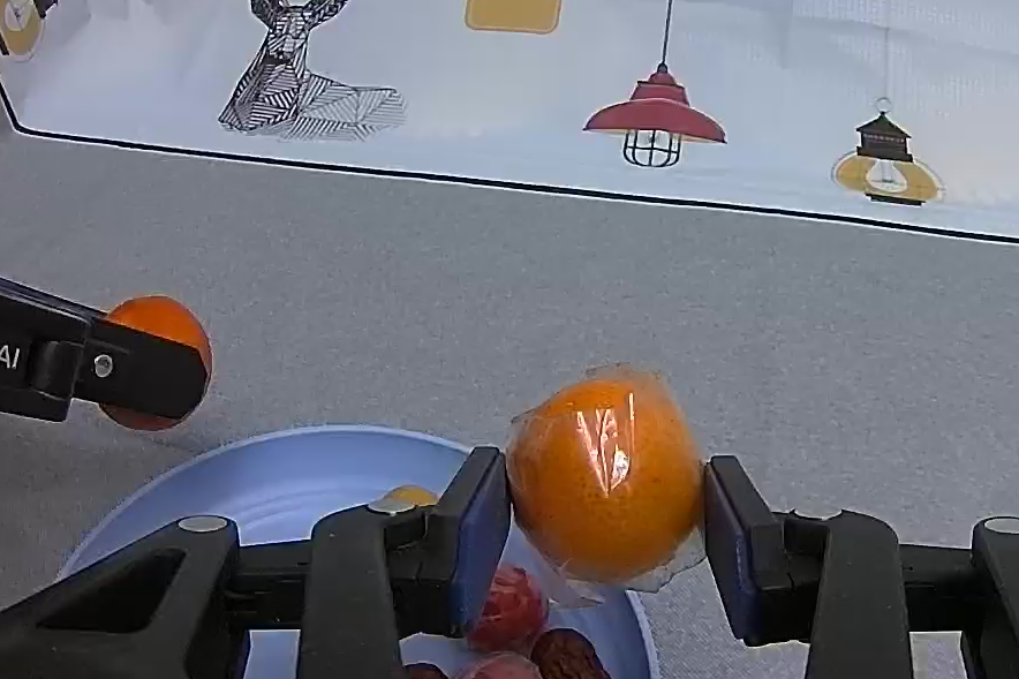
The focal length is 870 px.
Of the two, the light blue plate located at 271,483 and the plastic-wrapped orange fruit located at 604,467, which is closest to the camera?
the plastic-wrapped orange fruit

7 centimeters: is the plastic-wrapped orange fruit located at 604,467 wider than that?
no

